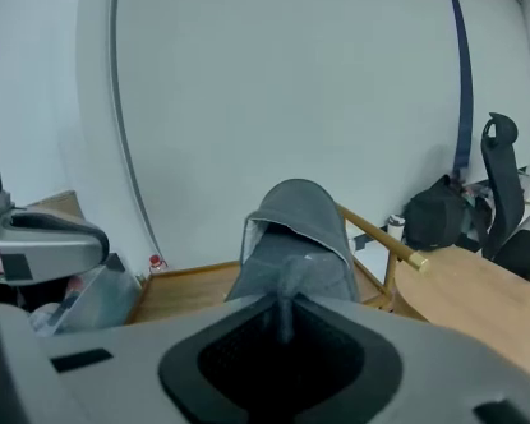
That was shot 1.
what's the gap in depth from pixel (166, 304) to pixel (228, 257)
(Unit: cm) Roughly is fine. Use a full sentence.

With pixel (166, 304) set to zero depth, pixel (228, 257) sits at 30cm.

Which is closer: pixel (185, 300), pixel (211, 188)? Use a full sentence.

Of pixel (185, 300) and pixel (211, 188), the one in front from the camera's view is pixel (185, 300).

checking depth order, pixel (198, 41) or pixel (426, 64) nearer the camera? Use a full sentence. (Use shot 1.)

In the comparison between pixel (198, 41) and pixel (426, 64), the closer to the camera is pixel (198, 41).

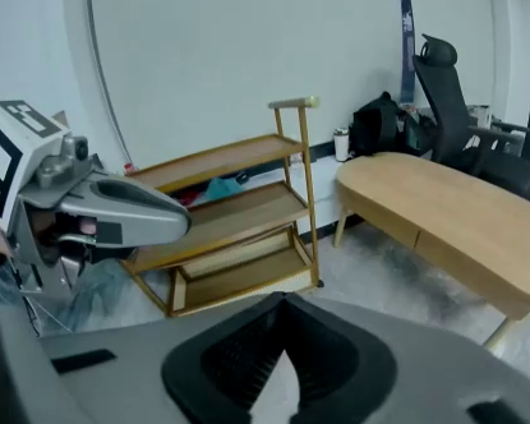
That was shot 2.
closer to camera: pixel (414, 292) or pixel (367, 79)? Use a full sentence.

Comparing pixel (414, 292) with pixel (367, 79), the nearer to the camera is pixel (414, 292).

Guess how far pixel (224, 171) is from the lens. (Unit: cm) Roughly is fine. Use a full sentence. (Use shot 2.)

Measured from the camera, pixel (224, 171) is 50cm away.

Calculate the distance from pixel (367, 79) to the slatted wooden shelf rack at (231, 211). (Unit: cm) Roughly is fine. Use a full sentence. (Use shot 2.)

The distance separating pixel (367, 79) and the slatted wooden shelf rack at (231, 211) is roughly 112cm.

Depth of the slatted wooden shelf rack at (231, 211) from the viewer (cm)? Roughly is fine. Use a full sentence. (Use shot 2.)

The image puts the slatted wooden shelf rack at (231, 211) at a depth of 77cm.

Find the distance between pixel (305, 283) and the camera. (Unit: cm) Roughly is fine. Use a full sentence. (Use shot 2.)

Pixel (305, 283) has a depth from the camera of 83cm.

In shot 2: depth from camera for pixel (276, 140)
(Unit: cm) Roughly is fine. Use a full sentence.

Pixel (276, 140) has a depth from the camera of 73cm.

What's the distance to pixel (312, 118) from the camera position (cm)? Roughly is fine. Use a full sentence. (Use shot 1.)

Along the camera's viewing axis, pixel (312, 118) is 66cm out.

